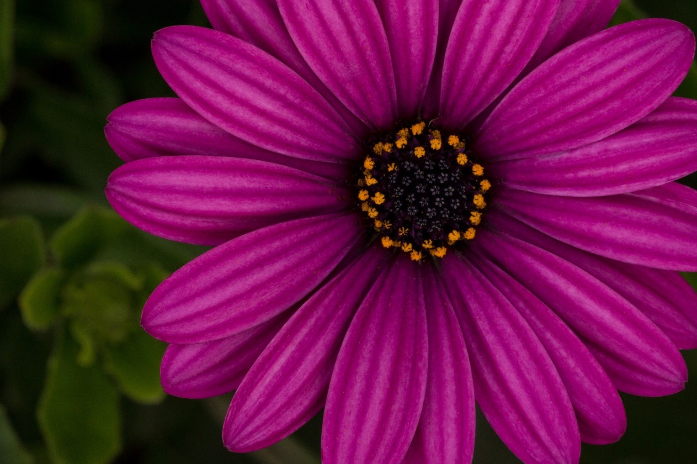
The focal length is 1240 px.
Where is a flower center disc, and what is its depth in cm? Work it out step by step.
Position in the image: (422, 190)
Edge pixels: (387, 136), (454, 243)
Apparent span = sqrt((454 - 387)^2 + (243 - 136)^2) = 126 px
True span ≈ 1.3 cm
Depth = focal length * true span / apparent span = 1240 * 1.3 / 126 = 12.8 cm
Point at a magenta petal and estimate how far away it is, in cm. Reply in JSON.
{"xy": [636, 224], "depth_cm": 11.3}
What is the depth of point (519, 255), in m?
0.120
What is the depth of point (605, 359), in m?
0.115
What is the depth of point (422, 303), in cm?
12.0
